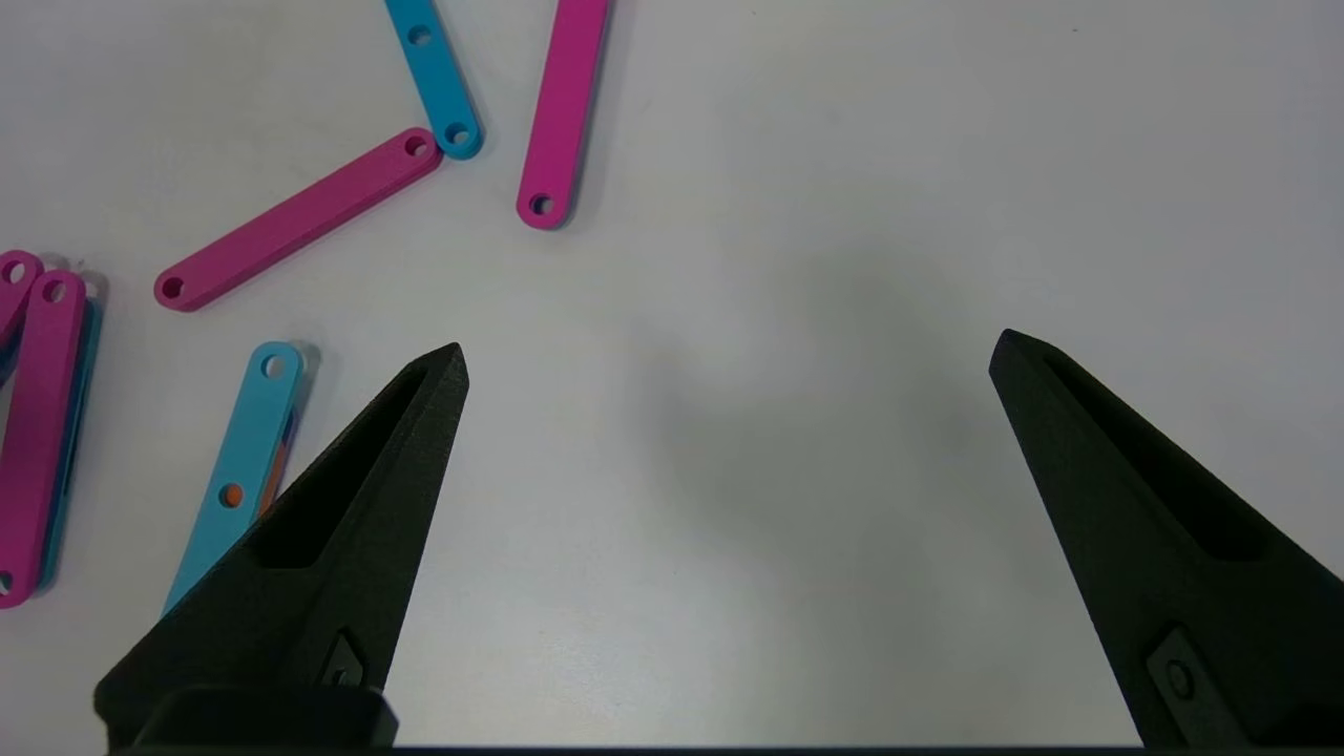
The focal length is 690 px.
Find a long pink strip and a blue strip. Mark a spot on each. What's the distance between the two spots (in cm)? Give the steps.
Long pink strip: pixel (48, 348), depth ≈ 26.5 cm
Blue strip: pixel (264, 407), depth ≈ 25.7 cm
Difference across the image ≈ 9.2 cm
Depth difference = 26.5 − 25.7 = 0.8 cm
Straight-line distance = √(difference across the image² + depth difference²) = √(9.2² + 0.8²) = 9.2 cm
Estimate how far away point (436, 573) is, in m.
0.253
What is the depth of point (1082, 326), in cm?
26.0
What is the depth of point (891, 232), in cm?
27.1
